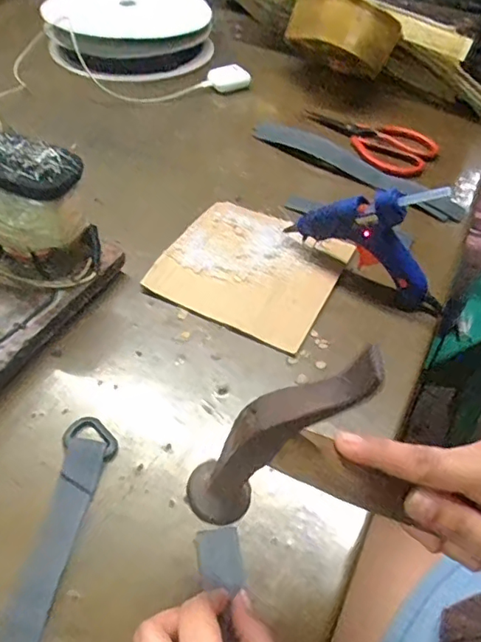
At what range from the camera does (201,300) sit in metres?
0.458

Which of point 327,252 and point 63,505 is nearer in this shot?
point 63,505

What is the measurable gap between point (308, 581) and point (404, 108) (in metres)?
0.690

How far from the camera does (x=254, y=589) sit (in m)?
0.308

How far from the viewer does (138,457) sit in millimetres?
357

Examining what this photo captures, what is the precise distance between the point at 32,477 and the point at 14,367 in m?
0.084

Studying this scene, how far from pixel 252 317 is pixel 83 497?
0.654ft

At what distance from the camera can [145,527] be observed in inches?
12.94

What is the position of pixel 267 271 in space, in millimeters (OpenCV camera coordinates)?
(26, -47, 487)

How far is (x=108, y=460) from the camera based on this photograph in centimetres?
35.6

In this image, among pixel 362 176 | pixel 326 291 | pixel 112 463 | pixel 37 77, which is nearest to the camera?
pixel 112 463

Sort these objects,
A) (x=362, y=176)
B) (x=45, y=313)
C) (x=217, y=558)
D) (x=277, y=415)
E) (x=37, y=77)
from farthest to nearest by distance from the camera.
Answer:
(x=37, y=77), (x=362, y=176), (x=45, y=313), (x=217, y=558), (x=277, y=415)

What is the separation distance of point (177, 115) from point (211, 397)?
462 millimetres

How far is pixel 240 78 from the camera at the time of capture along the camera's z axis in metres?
0.728

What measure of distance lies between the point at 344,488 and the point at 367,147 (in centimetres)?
51.6

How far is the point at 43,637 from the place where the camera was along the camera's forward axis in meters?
0.287

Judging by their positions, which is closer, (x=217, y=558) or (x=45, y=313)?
(x=217, y=558)

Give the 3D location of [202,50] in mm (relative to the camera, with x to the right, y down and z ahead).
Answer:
(-58, -411, 777)

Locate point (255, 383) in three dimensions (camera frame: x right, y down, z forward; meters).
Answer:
(0.012, 0.049, 0.405)

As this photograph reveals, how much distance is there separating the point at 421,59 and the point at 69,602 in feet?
2.504

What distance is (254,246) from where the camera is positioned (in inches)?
19.91

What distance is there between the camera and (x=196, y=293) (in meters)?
0.462

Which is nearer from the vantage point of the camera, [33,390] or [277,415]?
[277,415]
